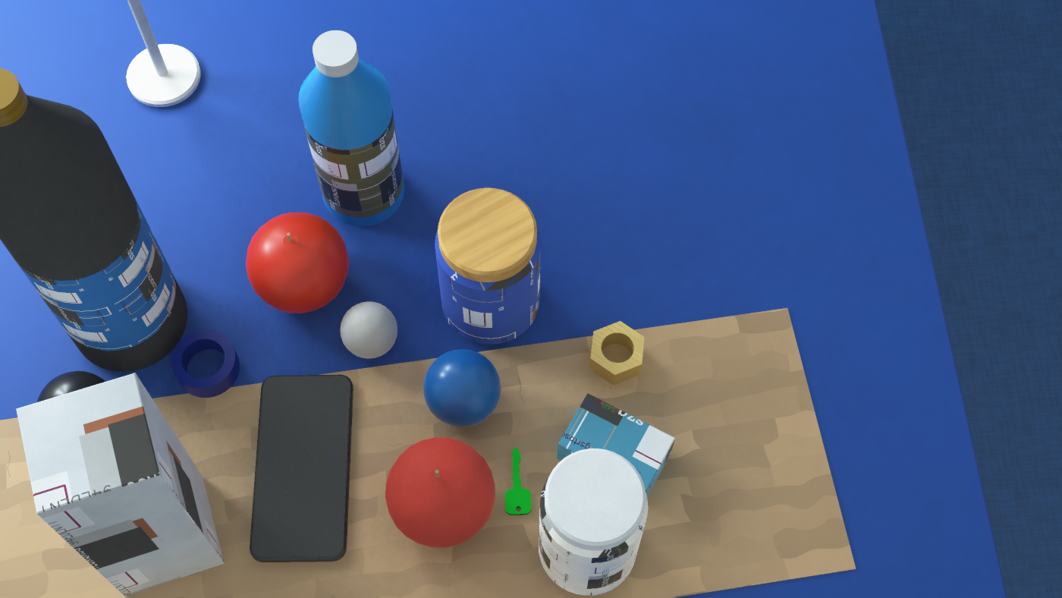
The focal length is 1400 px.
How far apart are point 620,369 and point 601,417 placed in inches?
1.82

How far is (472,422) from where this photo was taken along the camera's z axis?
1.008m

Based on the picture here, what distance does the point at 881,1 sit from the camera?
205.1 centimetres

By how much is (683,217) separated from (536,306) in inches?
5.88

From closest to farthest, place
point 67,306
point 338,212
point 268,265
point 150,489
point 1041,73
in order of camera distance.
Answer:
point 150,489
point 67,306
point 268,265
point 338,212
point 1041,73

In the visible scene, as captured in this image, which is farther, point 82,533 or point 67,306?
point 67,306

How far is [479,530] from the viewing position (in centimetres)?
97.1

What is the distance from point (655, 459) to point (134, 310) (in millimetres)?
382

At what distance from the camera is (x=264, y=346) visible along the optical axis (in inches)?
42.02

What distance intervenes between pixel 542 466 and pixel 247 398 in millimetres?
227

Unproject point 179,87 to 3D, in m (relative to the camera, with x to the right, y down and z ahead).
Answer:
(-0.291, -0.175, 1.159)

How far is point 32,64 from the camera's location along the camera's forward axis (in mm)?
1178

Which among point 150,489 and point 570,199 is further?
point 570,199

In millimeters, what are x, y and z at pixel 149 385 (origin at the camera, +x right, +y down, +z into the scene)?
(-287, 65, 1053)

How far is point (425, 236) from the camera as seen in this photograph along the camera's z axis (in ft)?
3.639

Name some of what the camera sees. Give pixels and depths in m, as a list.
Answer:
- bottle (351, 133): 0.991 m

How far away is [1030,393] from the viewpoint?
178.5cm

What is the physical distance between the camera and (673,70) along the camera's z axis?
1179 millimetres
